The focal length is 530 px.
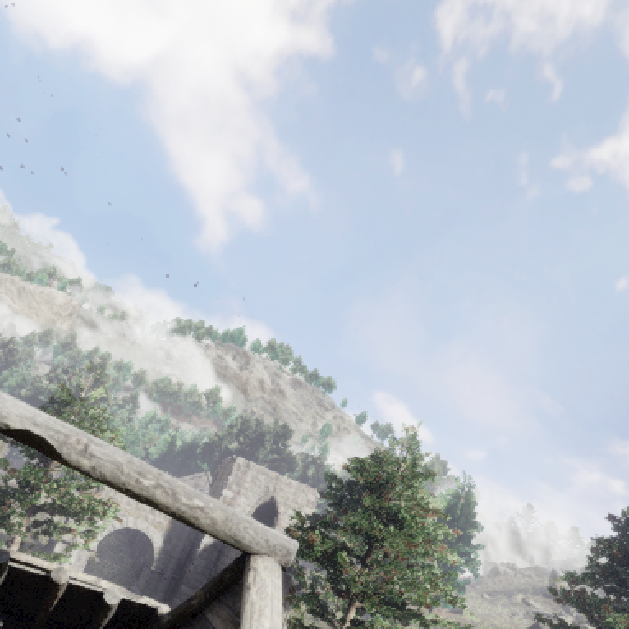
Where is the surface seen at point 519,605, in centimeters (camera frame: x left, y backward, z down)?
(-2654, -6299, 3805)

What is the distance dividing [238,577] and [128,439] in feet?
232

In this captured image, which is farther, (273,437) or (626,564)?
(273,437)

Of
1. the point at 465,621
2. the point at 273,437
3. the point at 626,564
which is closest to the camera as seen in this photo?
the point at 626,564

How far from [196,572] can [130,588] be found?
621cm

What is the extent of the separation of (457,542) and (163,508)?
38.2 meters

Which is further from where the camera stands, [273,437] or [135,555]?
[273,437]

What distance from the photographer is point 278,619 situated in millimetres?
5460

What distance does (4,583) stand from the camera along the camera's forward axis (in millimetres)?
8055

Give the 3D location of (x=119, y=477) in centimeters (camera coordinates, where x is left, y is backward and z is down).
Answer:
(237, -618, 204)

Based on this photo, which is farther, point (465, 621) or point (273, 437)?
point (273, 437)

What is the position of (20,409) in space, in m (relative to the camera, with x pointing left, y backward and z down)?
(3.48, -6.15, 1.20)

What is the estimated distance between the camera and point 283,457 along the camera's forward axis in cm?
6690

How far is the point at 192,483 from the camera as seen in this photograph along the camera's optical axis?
2104 inches

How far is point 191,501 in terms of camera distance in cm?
634

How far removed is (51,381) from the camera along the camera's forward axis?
5789 centimetres

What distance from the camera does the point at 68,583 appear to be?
782 cm

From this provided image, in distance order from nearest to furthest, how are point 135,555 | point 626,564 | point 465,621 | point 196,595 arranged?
point 196,595 → point 626,564 → point 135,555 → point 465,621

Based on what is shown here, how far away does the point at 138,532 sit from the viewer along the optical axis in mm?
44642

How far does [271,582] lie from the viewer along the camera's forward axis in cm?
597

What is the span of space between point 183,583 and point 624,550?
22.8m

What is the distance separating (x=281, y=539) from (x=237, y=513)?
2.25ft

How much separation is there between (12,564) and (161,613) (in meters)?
2.41
